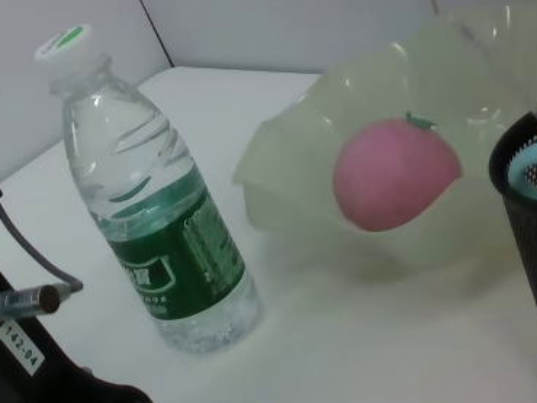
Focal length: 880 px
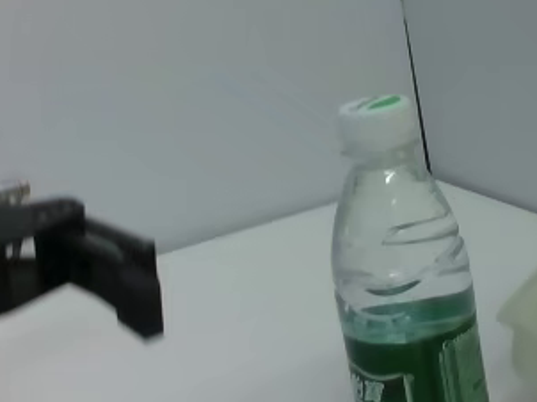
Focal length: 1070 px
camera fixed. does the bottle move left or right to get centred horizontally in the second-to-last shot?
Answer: right
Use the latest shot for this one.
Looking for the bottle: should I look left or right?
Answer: right
